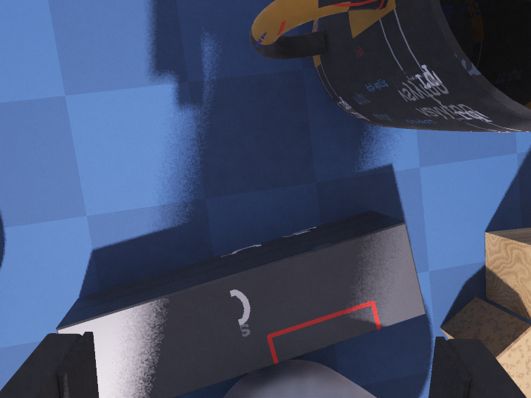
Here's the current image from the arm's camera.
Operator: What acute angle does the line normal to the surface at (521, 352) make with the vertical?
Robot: 0°
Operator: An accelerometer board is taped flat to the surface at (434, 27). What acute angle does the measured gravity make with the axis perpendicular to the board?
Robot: 89°
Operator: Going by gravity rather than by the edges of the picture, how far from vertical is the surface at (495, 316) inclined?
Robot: 0°
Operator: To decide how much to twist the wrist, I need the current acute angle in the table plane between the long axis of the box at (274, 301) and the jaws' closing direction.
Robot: 16°
